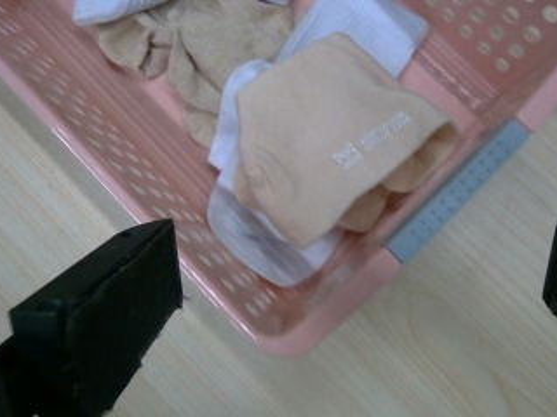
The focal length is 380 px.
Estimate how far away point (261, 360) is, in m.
0.227
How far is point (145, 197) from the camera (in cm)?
16.9
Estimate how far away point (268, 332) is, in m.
0.153
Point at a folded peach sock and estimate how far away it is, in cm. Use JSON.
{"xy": [326, 157], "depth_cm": 19.9}
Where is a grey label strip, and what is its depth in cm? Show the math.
Location: (455, 204)
Opposite edges: (394, 254), (520, 124)
Span in pixels = sqrt((520 - 394)^2 + (254 - 124)^2) = 181 px
Real span ≈ 7.7 cm
Depth = focal length * real span / span in pixels = 380 * 7.7 / 181 = 16.2 cm
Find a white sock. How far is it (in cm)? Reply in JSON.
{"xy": [248, 235], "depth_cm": 22.4}
